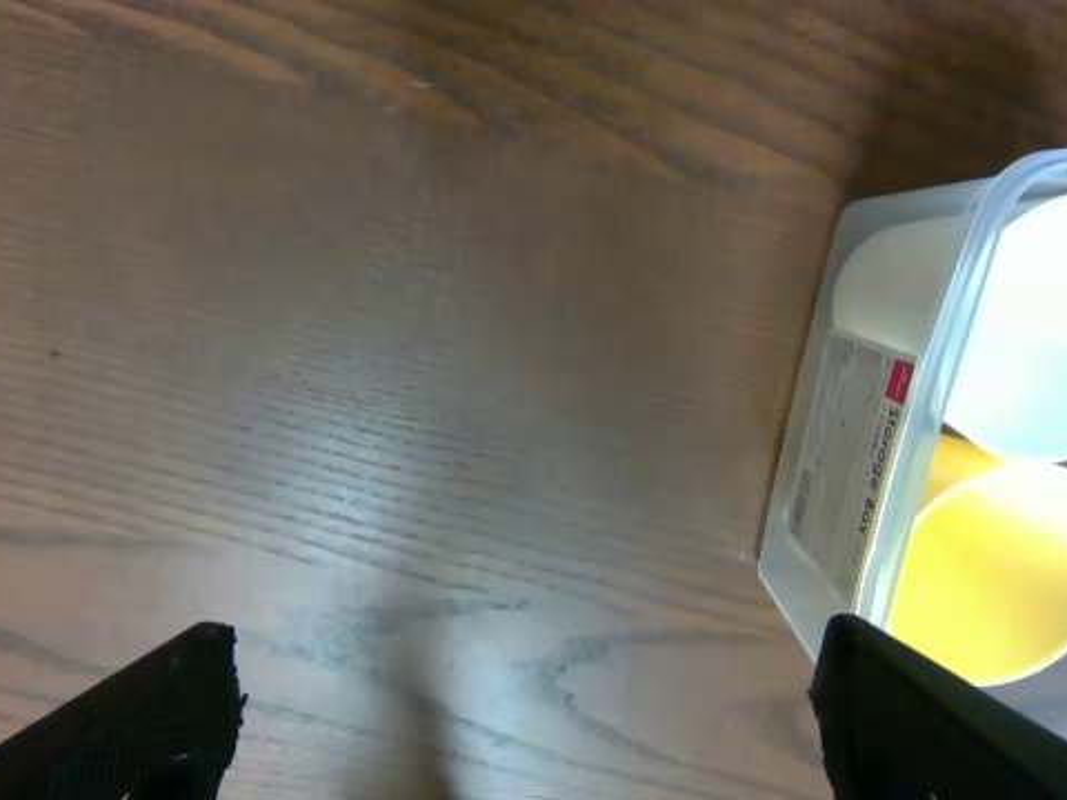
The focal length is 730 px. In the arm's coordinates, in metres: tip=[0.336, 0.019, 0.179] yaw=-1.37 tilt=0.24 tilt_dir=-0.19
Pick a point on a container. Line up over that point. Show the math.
Container: at (870, 396)
Where the gripper would land: (464, 374)
Error right in the image ≈ 0.127 m
Error up in the image ≈ 0.005 m (measured in the arm's xy plane; from this camera angle, the point appears below the landing spot)
Image right, in the arm's axes = (cos(yaw), sin(yaw)) = (cos(-1.37), sin(-1.37)) = (0.199, -0.980)
Image up, in the arm's axes = (-sin(yaw), cos(yaw)) = (0.980, 0.199)
Move = error right · image right + error up · image up = 0.127 · (0.199, -0.980) + 0.005 · (0.980, 0.199) = (0.030, -0.123) m
New position = tip + move = (0.336, 0.019) + (0.030, -0.123) = (0.366, -0.104) m
Length of the move = √(0.030² + (-0.123)²) = 0.127 m
Lined up before moving (within 0.02 m)? 0.127 ≥ 0.02, so no
